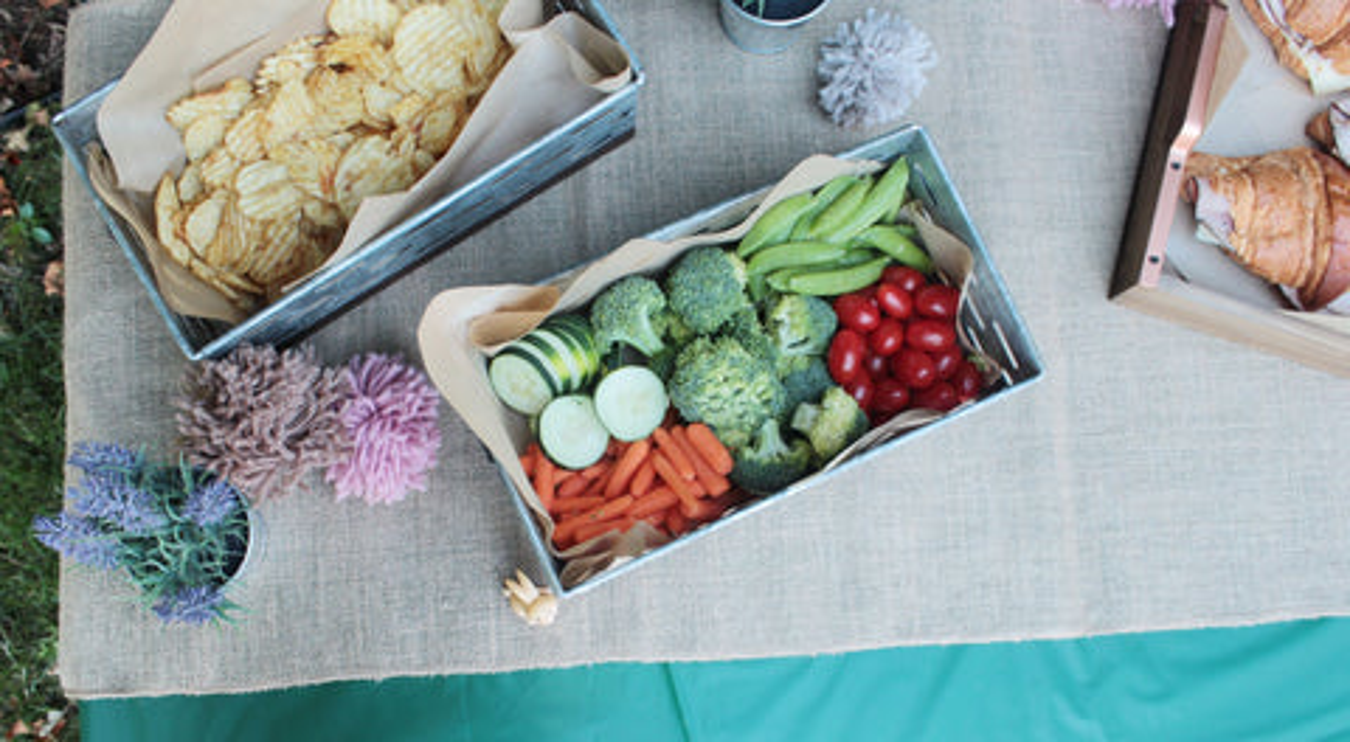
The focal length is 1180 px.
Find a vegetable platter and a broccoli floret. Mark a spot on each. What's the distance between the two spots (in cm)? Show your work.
Vegetable platter: at (729, 358), depth ≈ 71.0 cm
Broccoli floret: at (724, 389), depth ≈ 70.8 cm
Difference across the image ≈ 1.9 cm
Depth difference = 71.0 - 70.8 = 0.2 cm
Total distance = √(difference across the image² + depth difference²) = √(1.9² + 0.2²) = 1.9 cm
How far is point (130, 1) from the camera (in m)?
0.825
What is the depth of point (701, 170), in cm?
81.9
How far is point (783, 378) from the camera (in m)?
0.760
